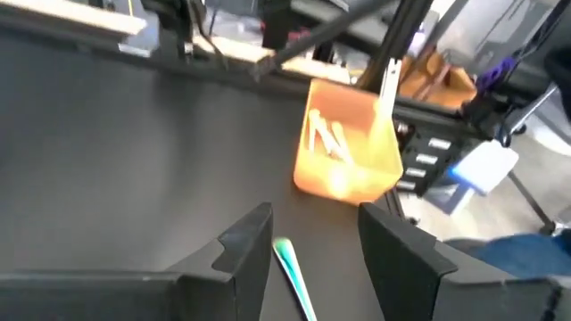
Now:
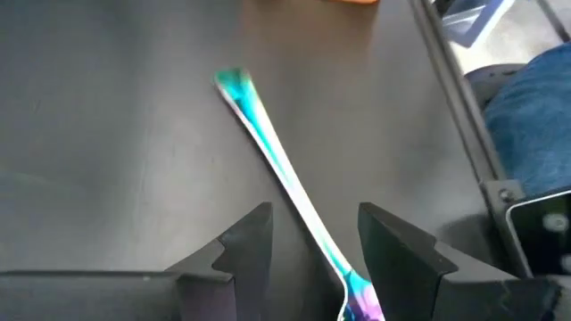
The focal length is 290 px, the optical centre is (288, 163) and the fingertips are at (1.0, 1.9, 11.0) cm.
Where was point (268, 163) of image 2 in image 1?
[298, 300]
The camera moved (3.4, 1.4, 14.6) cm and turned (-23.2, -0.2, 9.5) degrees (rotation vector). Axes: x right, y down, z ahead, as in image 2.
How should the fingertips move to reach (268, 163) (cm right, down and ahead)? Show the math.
Same point in image 1: (298, 300)
Lens distortion: small
Without the rotation = (298, 300) rotated by (23.2, 0.2, -9.5) degrees = (309, 171)
Disparity in x = 309 - 268 = 41 px
Pixels from centre = 309 - 288 = 21 px
Depth = (focal length · move right - pixels from centre · move ahead) / disparity = (290 · 3.4 - 21 · 14.6) / 41 = (986 - 306.6) / 41 = 679.4 / 41 = 16.6 cm
Right of the camera = (x - centre x) · depth / focal length = (268 - 288) · 16.6 / 290 = -1.1 cm
Down from the camera = (y - centre y) · depth / focal length = (163 - 163) · 16.6 / 290 = 0.0 cm
From the fingertips = (right, down, depth) - fingertips = (-1.1, 0.0, 16.6) - (1.0, 1.9, 11.0) = (-2.1, -1.9, 5.6) cm
Between the fingers? no
